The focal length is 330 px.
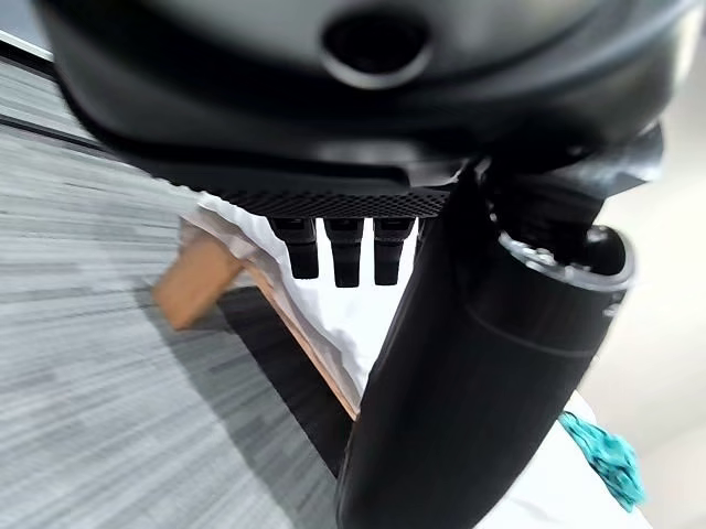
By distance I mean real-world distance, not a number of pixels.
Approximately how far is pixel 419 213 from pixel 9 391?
0.832 meters

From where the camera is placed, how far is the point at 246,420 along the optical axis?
896mm

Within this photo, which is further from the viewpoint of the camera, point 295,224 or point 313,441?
point 313,441

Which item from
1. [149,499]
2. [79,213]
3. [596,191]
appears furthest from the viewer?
[79,213]

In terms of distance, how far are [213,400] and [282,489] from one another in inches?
11.40

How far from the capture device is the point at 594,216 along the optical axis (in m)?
0.061

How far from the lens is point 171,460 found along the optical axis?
27.83 inches

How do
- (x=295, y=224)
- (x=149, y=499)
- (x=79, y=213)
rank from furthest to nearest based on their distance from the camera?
(x=79, y=213) → (x=149, y=499) → (x=295, y=224)

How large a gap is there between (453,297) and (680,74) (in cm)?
4.7

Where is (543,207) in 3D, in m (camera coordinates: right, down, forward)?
(0.031, -0.013, 0.060)

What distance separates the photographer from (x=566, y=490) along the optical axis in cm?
64.3

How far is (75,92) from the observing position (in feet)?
0.167

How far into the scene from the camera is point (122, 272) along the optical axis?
87.7cm

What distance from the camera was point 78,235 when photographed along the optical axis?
0.846 metres

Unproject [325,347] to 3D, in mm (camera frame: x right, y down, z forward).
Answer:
(-100, 163, 773)

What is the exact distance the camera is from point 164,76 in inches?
1.89

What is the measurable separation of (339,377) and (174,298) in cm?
51.4

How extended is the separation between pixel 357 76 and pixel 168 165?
3.9cm

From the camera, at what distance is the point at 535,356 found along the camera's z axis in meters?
0.061

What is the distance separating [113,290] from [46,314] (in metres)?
0.149

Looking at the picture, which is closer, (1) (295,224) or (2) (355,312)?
(1) (295,224)

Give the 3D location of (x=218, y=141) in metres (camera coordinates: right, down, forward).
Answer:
(-0.026, -0.023, 0.057)

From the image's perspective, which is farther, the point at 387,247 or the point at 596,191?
the point at 387,247
